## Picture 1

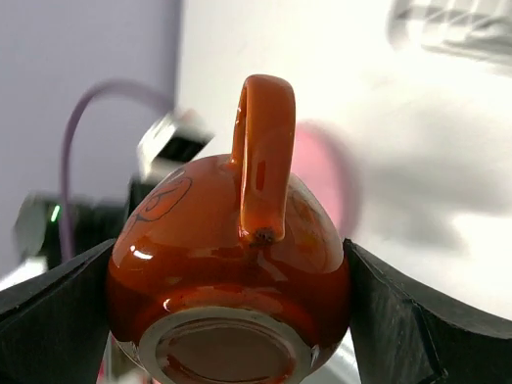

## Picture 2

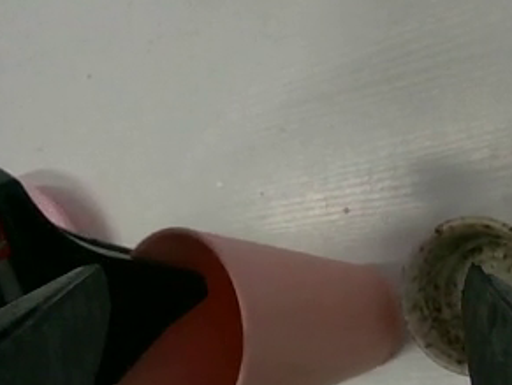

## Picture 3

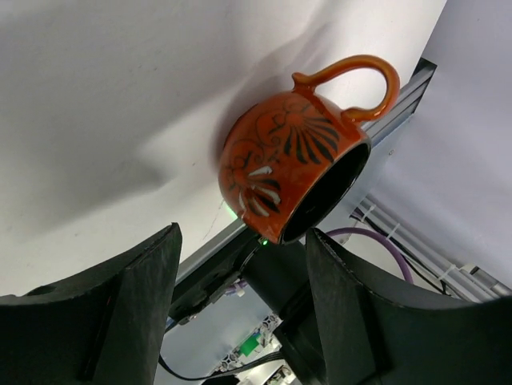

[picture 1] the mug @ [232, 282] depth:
10.0 cm.
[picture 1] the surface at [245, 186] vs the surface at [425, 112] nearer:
The surface at [245, 186].
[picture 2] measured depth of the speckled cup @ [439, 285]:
34.2 cm.
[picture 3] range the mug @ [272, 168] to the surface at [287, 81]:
6.5 cm.
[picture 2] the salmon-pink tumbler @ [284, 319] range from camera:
27.6 cm.
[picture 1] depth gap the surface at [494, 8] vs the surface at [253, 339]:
24.5 cm.
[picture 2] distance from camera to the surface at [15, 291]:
24.3 cm.
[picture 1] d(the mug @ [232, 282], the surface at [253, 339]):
2.0 cm.
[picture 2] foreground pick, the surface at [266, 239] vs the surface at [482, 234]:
The surface at [482, 234].
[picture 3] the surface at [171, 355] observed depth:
36.6 cm.
